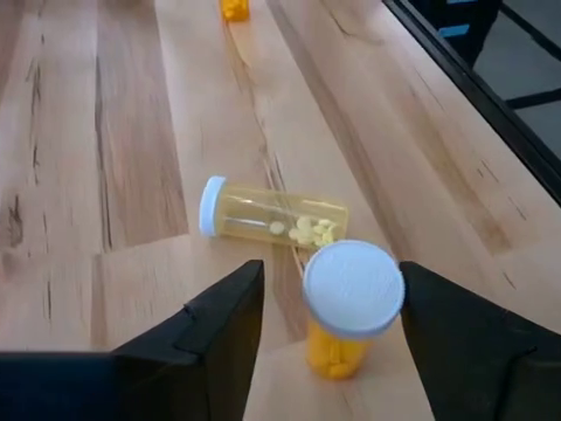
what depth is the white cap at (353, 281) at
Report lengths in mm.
98 millimeters.

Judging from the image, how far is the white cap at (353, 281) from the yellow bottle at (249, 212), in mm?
90 millimeters.

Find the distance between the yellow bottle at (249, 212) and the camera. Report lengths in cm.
17.7 centimeters.

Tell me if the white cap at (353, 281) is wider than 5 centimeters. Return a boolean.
False

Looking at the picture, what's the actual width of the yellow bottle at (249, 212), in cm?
2.4 centimeters.

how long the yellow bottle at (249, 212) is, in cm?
6.7 centimeters.

